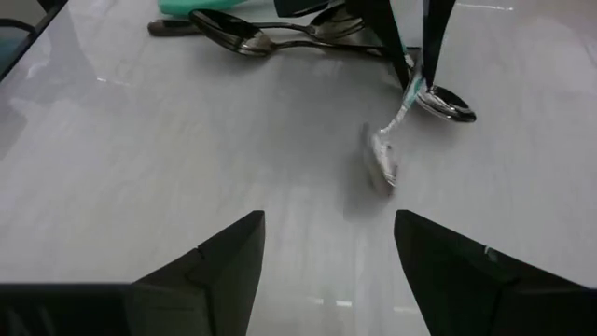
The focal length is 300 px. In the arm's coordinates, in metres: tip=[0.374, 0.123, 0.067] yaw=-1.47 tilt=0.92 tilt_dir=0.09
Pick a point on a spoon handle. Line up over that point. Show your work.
Spoon handle: at (371, 50)
Spot straight below the gripper: (316, 268)
Error right in the image ≈ 0.053 m
Error up in the image ≈ 0.186 m
Image right, in the arm's axes = (cos(yaw), sin(yaw)) = (cos(-1.47), sin(-1.47)) = (0.101, -0.995)
Image up, in the arm's axes = (-sin(yaw), cos(yaw)) = (0.995, 0.101)
Move = error right × image right + error up × image up = 0.053 × (0.101, -0.995) + 0.186 × (0.995, 0.101) = (0.190, -0.034) m
New position = tip + move = (0.374, 0.123) + (0.190, -0.034) = (0.564, 0.089) m
Distance to move = √(0.190² + (-0.034)²) = 0.193 m
Lined up already (within 0.02 m)? 0.193 ≥ 0.02, so no
